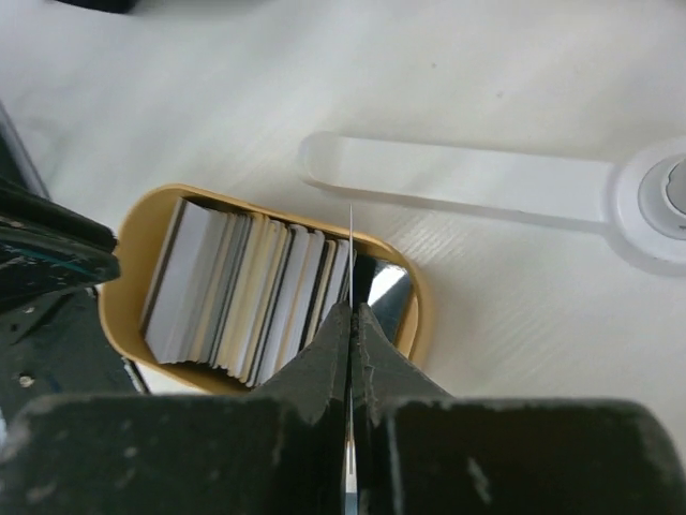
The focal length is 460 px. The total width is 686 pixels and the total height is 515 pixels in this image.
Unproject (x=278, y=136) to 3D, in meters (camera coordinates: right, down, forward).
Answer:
(-0.041, -0.077, 0.297)

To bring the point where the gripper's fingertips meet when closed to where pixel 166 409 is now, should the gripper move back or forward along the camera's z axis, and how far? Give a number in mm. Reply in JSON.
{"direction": "back", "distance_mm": 116}

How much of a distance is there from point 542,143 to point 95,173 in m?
0.312

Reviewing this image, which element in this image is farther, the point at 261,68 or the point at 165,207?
the point at 261,68

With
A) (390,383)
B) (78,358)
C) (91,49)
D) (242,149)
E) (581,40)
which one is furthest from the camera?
(91,49)

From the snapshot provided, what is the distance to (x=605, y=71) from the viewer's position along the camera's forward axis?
230 millimetres

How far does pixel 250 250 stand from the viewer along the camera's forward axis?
0.254m

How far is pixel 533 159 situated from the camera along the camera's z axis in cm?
21.9

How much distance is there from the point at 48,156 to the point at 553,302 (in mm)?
385

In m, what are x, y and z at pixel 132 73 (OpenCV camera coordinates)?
(-0.159, -0.139, 0.354)

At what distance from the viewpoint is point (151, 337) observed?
0.266 meters

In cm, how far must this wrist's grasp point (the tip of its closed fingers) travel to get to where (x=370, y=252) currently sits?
10.0

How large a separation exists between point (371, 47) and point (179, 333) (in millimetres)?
201

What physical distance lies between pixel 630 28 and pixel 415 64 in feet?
0.364

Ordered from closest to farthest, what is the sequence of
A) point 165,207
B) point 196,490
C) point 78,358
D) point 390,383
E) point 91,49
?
point 196,490, point 390,383, point 165,207, point 78,358, point 91,49

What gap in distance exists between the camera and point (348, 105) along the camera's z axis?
0.281m

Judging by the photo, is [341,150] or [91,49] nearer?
[341,150]

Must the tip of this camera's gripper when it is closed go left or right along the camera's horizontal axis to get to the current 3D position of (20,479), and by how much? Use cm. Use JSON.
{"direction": "left", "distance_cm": 2.4}

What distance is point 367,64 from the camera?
281 millimetres

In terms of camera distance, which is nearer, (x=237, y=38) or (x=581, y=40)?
(x=581, y=40)

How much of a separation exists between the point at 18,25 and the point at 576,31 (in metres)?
0.454

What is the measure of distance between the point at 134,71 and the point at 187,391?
0.240m

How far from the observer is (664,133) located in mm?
216

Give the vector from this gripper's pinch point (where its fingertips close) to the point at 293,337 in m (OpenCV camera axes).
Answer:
(-0.028, 0.024, 0.089)

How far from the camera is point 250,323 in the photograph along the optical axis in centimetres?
24.7

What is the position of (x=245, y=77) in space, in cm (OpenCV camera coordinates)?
(-6.5, -12.1, 31.3)

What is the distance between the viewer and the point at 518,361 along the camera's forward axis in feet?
0.739
